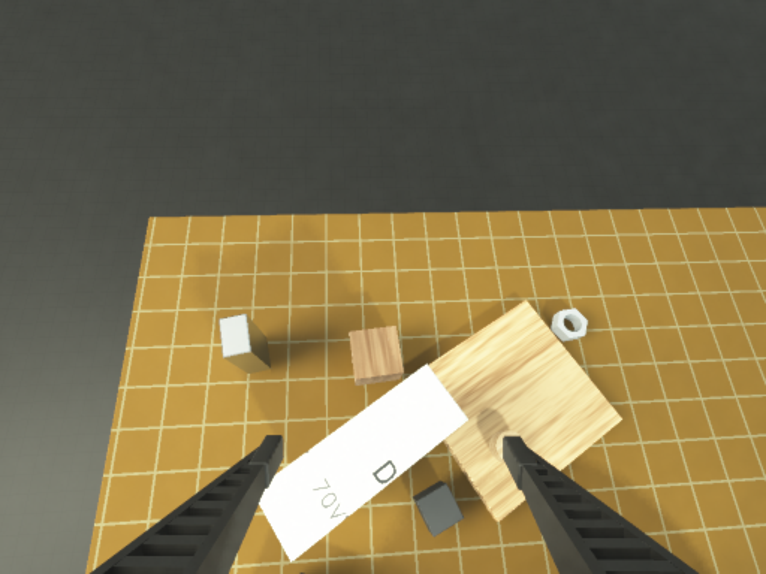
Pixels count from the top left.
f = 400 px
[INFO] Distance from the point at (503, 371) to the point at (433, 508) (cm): 12.4 centimetres
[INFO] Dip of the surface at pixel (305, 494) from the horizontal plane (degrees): 0 deg
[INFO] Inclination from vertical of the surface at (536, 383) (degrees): 90 deg
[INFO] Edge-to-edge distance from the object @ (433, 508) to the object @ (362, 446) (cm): 3.4 centimetres
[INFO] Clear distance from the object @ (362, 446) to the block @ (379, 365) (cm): 1.2 centimetres
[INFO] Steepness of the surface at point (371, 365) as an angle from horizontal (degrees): 0 deg
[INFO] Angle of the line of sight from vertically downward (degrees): 22 deg
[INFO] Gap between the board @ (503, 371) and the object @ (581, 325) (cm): 0.6 centimetres
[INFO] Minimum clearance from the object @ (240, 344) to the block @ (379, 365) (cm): 7.0 centimetres
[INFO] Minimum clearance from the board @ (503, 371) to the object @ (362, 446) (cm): 0.6 centimetres
